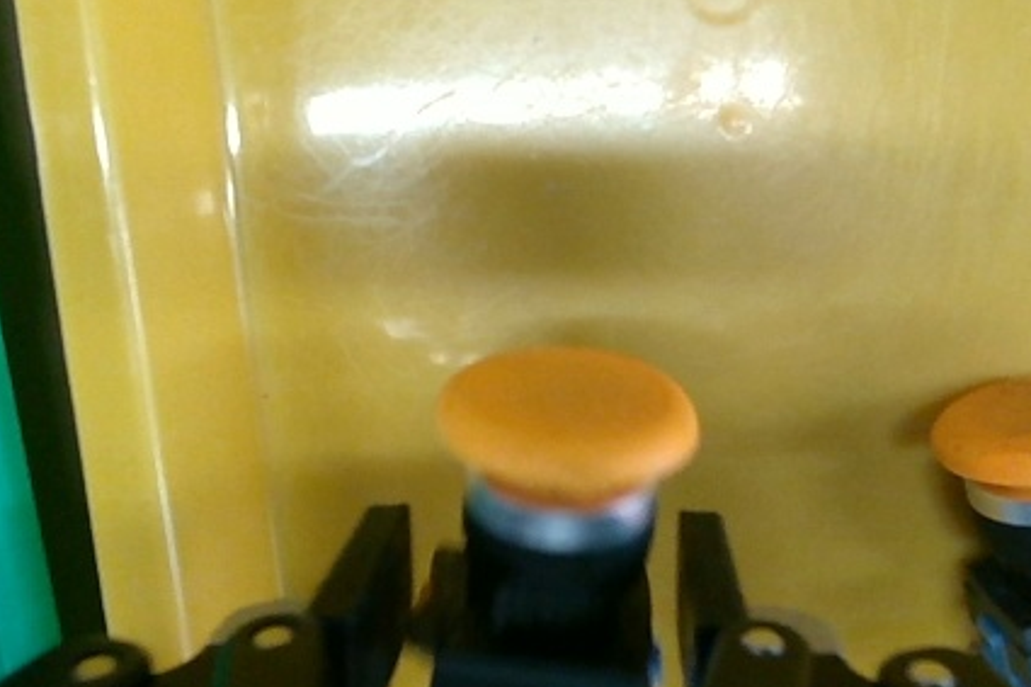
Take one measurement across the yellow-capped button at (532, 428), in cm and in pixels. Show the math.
Physical span ~ 4.0 cm
Edges: (442, 428), (697, 428)
Span in the image = 697 - 442 = 255 px
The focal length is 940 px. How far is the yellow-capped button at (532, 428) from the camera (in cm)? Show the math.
Distance = focal length * physical span / span in the image = 940 * 4.0 / 255 = 14.7 cm
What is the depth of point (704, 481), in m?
0.21
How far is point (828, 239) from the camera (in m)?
0.20
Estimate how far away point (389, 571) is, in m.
0.14
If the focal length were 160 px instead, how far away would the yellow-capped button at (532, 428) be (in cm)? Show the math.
Distance = focal length * physical span / span in the image = 160 * 4.0 / 255 = 2.5 cm
